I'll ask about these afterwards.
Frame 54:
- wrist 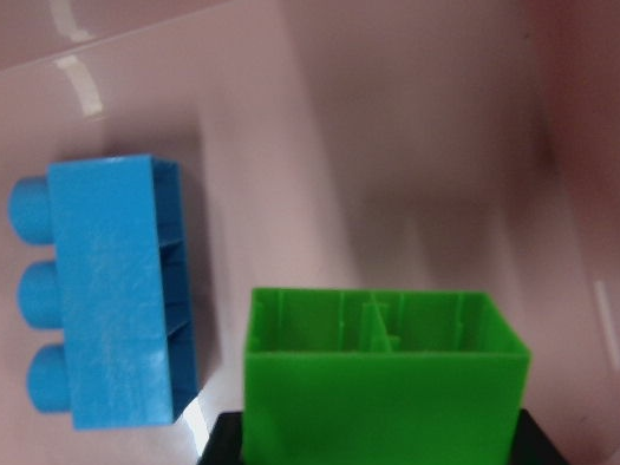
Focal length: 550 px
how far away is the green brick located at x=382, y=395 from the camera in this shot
~5.0in.
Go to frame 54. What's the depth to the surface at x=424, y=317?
~5.8in.
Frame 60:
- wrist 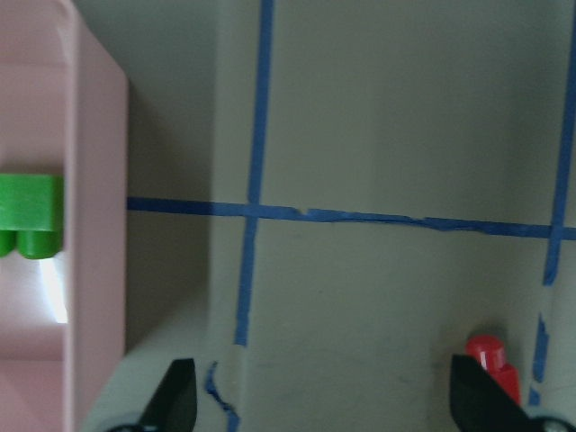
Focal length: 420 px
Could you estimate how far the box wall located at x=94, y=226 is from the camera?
~9.5in.
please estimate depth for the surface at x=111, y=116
~10.4in.
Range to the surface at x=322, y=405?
~12.8in.
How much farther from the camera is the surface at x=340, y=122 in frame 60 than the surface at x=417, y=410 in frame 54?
7.0in.
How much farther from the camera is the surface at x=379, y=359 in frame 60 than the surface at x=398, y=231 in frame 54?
4.0in.
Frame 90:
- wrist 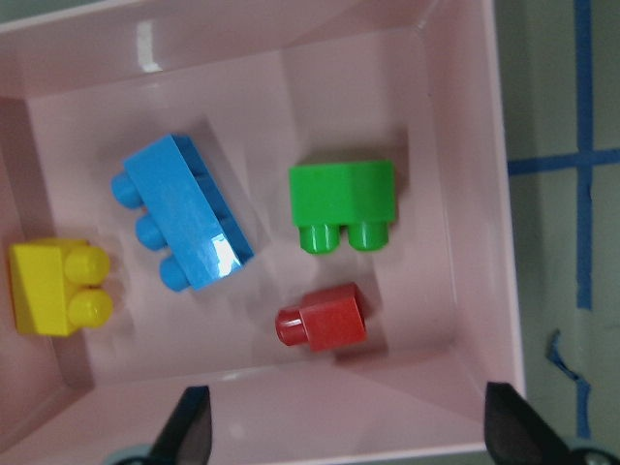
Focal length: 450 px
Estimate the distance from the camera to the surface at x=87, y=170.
~12.3in.
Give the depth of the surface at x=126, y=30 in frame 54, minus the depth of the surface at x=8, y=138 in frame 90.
-3.7in.
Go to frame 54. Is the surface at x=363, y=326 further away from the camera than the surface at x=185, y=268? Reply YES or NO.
NO.
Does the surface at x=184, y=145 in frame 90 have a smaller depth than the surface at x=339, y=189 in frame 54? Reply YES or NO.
NO.
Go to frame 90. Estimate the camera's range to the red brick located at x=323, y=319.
~11.6in.
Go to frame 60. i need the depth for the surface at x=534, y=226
~12.6in.
